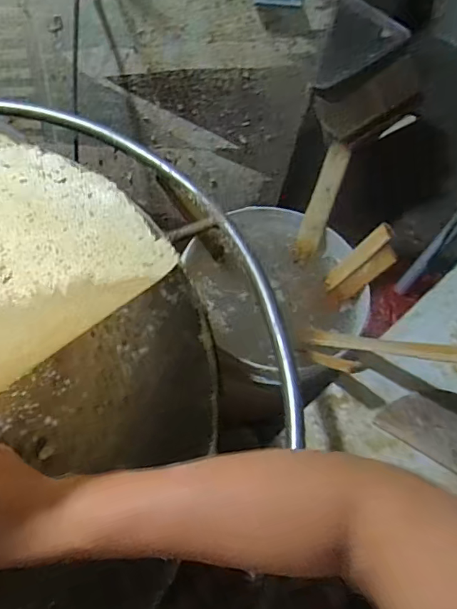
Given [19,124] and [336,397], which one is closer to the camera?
[336,397]

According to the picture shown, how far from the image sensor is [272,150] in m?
0.898

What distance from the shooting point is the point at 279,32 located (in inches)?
29.29

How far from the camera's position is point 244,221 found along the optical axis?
0.868m

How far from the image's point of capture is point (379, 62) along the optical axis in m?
1.221

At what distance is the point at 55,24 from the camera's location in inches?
27.77

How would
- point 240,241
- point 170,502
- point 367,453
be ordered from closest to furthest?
point 170,502 → point 240,241 → point 367,453

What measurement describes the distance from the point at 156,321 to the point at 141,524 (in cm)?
22.1

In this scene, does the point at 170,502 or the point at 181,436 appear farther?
the point at 181,436

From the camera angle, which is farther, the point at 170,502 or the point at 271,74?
the point at 271,74

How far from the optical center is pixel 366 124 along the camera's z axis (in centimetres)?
117.6

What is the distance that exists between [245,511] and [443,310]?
0.579m

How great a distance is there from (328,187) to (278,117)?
15.8 centimetres

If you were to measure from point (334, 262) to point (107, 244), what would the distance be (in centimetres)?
42.5

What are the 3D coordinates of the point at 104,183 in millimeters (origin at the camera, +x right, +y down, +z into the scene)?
(-144, -138, 562)

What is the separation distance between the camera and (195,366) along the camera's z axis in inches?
18.84

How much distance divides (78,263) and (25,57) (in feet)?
1.395

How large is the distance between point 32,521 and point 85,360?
0.598ft

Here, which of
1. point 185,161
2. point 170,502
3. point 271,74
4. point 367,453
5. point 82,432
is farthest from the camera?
point 185,161

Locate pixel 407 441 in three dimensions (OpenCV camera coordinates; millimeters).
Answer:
(229, 181, 677)

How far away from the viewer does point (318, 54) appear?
2.526 feet

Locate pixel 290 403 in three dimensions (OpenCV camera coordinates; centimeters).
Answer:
(6.0, 10.1, 51.1)

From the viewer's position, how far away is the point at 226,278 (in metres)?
0.790
